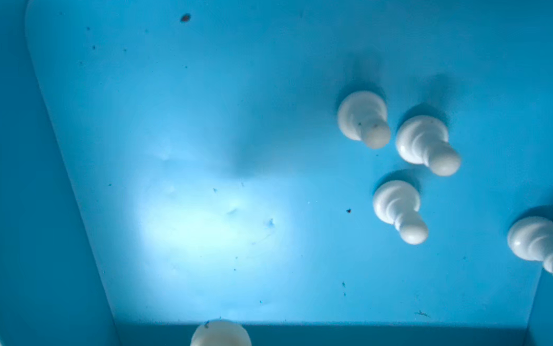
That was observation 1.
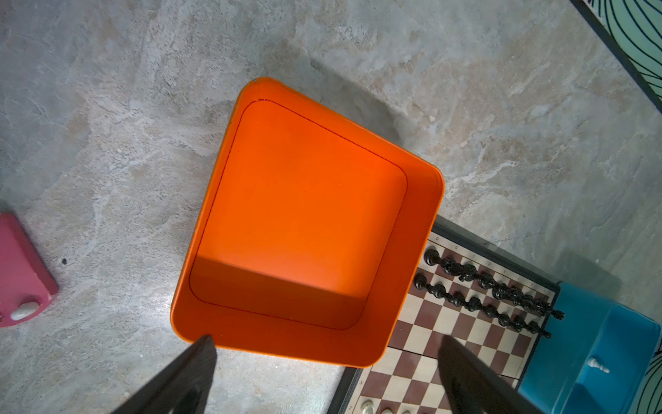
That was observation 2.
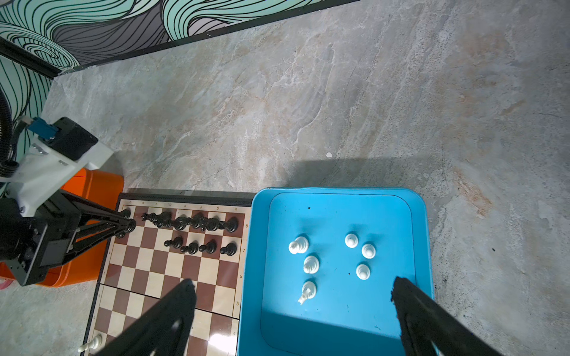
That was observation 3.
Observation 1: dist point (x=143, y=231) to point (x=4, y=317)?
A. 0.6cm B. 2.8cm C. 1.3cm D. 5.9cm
D
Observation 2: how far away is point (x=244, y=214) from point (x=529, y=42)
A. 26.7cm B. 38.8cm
B
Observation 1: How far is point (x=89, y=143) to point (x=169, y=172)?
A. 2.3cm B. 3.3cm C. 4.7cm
B
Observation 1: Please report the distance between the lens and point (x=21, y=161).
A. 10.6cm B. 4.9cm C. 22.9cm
A
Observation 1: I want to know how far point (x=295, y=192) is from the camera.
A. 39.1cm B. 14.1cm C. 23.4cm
B
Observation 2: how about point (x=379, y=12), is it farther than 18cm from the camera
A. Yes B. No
A
